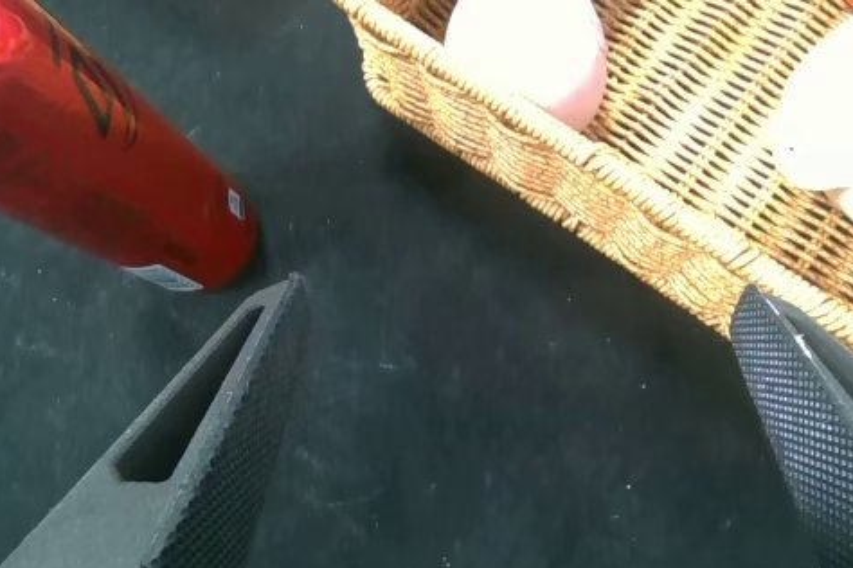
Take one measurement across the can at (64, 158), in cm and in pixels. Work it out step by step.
Actual size ~ 5.1 cm
Edge pixels: (34, 227), (105, 68)
Size in the image = sqrt((105 - 34)**2 + (227 - 68)**2) = 174 px
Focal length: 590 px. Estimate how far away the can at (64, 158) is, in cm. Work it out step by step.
Depth = focal length * actual size / size in the image = 590 * 5.1 / 174 = 17.3 cm
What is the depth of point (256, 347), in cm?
10.0
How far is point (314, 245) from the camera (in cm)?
26.0
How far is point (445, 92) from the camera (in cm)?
21.9
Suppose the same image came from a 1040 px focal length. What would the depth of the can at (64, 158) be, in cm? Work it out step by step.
Depth = focal length * actual size / size in the image = 1040 * 5.1 / 174 = 30.5 cm
